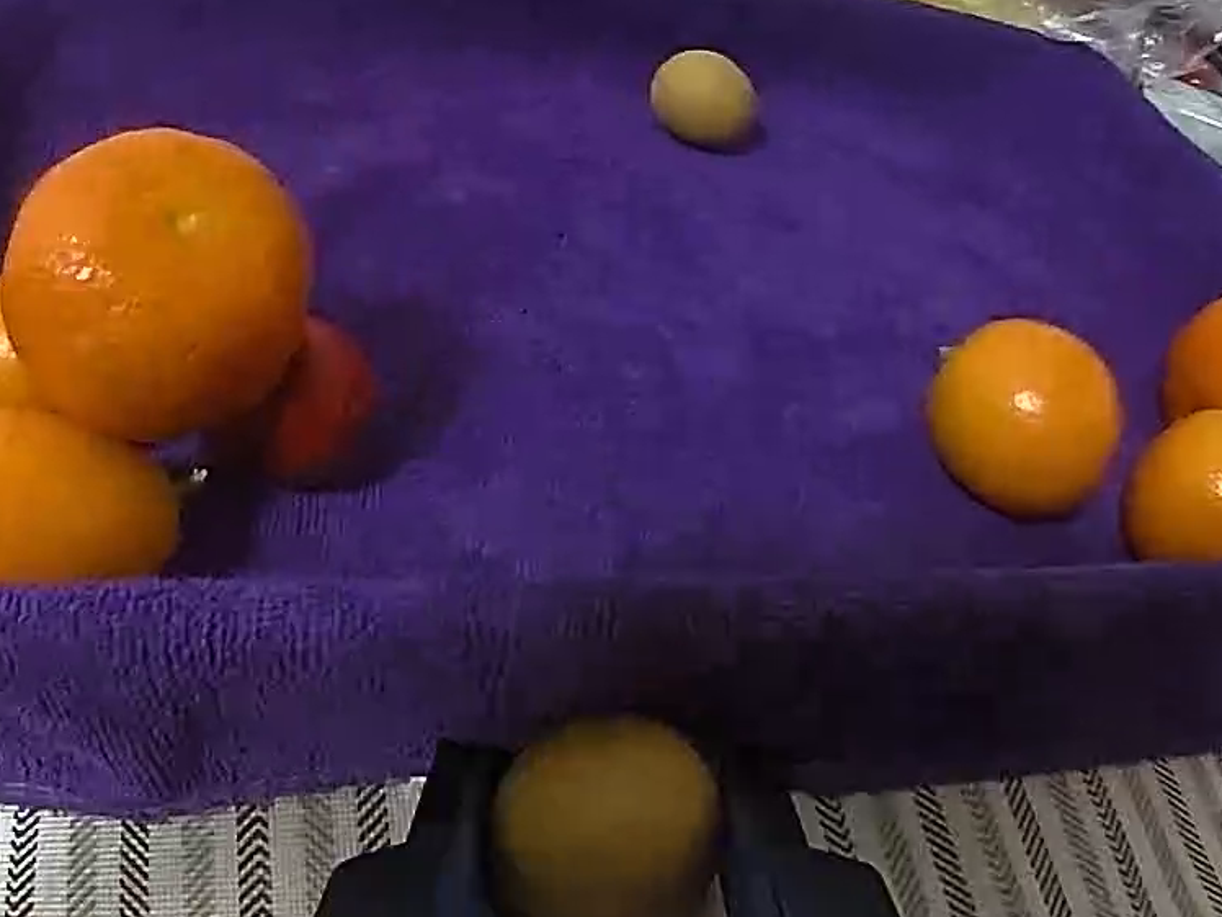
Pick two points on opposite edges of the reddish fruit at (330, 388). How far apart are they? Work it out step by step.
Actual size ≈ 2.3 cm
Endpoints: (292, 484), (351, 336)
Size in pixels = √((351 − 292)² + (484 − 336)²) = 159 px
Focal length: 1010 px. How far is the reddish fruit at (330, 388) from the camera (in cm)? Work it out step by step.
Depth = focal length × actual size / size in pixels = 1010 × 2.3 / 159 = 14.6 cm
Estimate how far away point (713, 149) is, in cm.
23.5
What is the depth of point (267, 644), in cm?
9.8
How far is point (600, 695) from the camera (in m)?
0.110
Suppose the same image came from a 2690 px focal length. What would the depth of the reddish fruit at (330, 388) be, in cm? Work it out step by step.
Depth = focal length × actual size / size in pixels = 2690 × 2.3 / 159 = 38.9 cm
